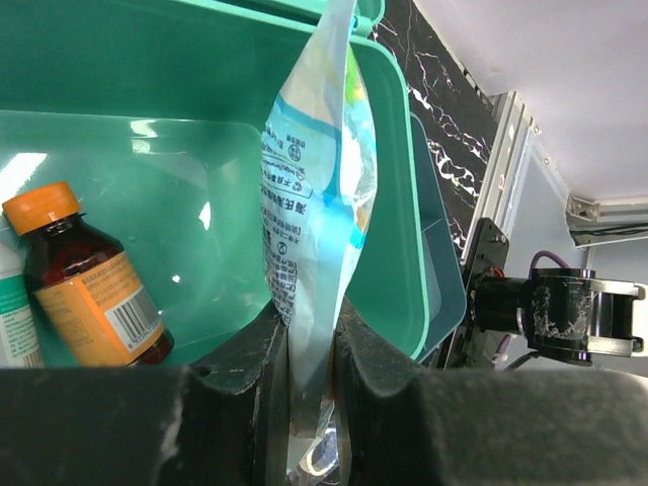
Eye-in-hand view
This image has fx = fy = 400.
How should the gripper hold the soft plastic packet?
Grip it firmly enough that it doesn't slip, but gently enough that the packaging doesn't tear.

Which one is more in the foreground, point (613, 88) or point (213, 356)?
point (213, 356)

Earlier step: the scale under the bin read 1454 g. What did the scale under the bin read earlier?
The scale read 1454 g.

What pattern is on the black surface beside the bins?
White marble-like veins

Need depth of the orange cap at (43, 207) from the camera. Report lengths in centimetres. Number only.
17.3

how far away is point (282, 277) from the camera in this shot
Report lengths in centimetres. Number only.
10.1

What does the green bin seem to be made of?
Smooth, shiny plastic

